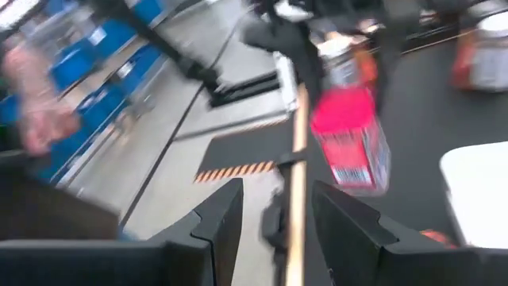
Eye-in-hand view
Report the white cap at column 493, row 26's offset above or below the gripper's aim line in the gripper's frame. 8.4cm up.
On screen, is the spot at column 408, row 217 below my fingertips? Yes.
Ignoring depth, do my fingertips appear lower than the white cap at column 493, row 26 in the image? Yes.
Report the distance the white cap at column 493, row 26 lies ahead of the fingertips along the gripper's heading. 29.2cm.
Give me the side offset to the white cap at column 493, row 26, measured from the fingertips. 31.7cm right.
